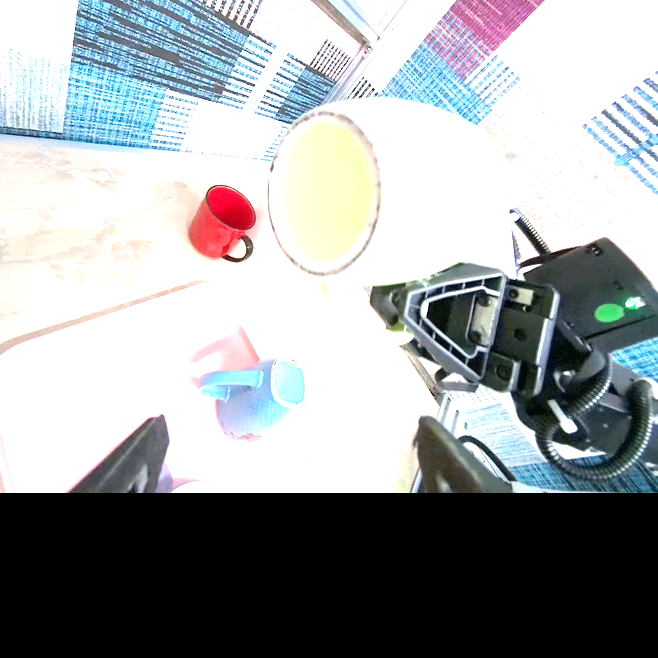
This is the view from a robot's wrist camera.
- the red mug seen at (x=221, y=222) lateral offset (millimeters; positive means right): -101
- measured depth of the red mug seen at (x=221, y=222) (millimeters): 427
